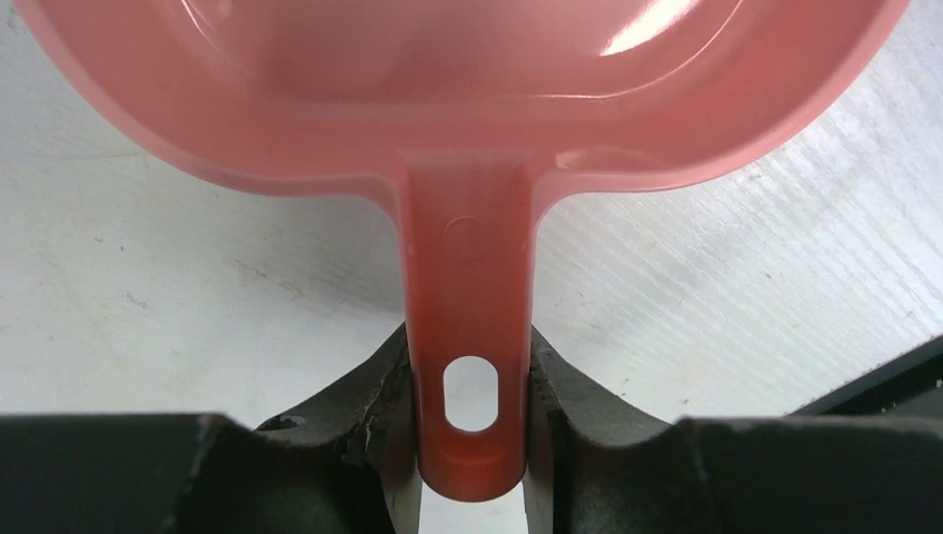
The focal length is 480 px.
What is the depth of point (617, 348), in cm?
16.9
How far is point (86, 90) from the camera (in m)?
0.086
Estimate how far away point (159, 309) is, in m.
0.157
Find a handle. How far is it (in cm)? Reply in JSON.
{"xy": [466, 203], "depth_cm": 9.1}
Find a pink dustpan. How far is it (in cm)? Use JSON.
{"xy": [459, 110], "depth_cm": 11.0}
